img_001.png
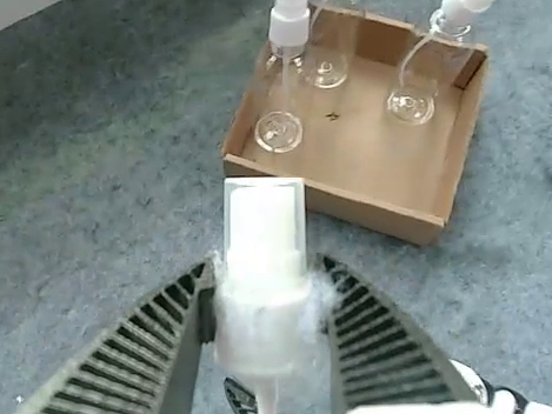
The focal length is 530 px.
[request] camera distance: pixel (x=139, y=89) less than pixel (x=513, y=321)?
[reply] Nope.
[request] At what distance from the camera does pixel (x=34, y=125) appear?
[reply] 16.0 inches.
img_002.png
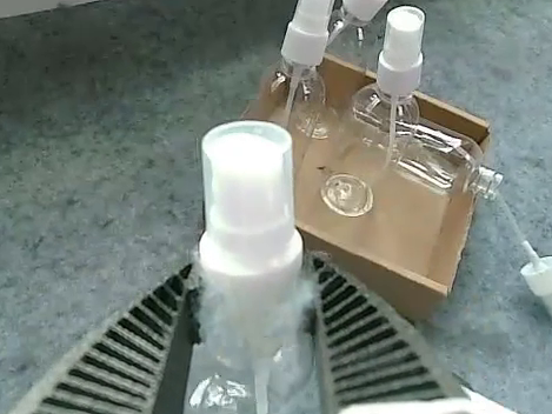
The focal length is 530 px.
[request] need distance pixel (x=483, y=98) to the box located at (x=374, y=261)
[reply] 9.3 inches.
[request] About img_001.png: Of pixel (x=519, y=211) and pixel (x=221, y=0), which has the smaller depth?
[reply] Pixel (x=519, y=211).
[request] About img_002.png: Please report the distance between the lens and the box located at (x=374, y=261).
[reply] 11.9 inches.
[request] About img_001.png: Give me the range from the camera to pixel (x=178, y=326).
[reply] 4.2 inches.
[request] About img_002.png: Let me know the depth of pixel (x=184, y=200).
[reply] 13.8 inches.
